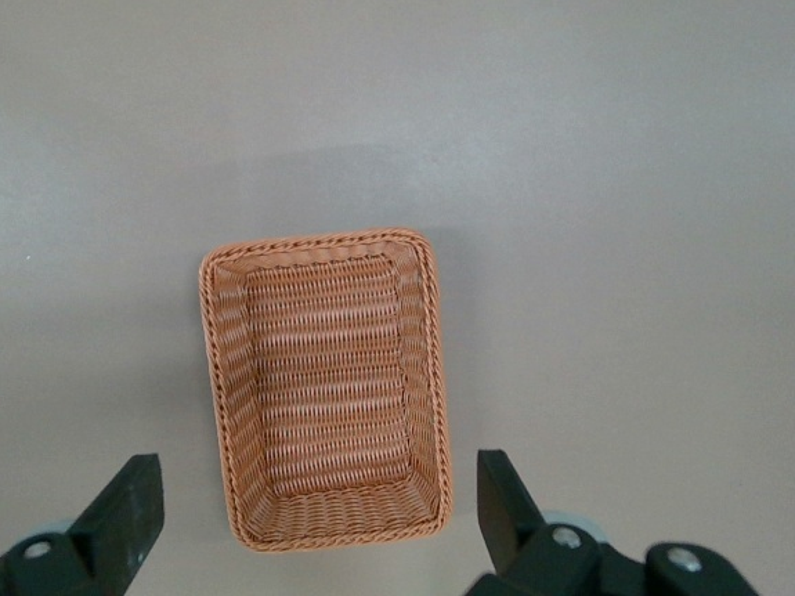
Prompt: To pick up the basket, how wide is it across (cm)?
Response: around 24.2 cm

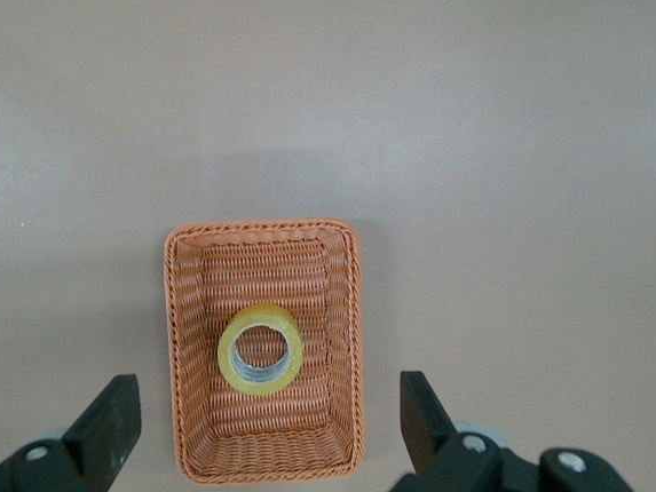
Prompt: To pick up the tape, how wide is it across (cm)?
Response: around 11.0 cm

